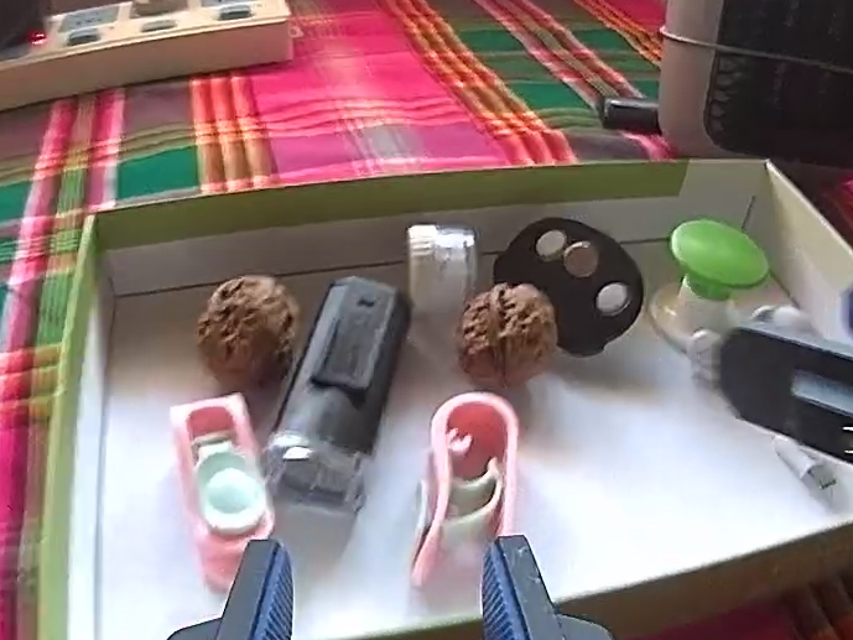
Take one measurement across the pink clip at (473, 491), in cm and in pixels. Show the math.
Actual size ≈ 2.1 cm
Edges: (425, 485), (514, 497)
Size in pixels = √((514 - 425)² + (497 - 485)²) = 90 px
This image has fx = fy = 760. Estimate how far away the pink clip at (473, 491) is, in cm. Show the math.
Depth = focal length · actual size / size in pixels = 760 · 2.1 / 90 = 17.7 cm
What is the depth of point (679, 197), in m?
0.256
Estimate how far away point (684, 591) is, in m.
0.145
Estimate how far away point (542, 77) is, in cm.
38.1
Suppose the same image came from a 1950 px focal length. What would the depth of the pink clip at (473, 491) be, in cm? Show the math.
Depth = focal length · actual size / size in pixels = 1950 · 2.1 / 90 = 45.5 cm
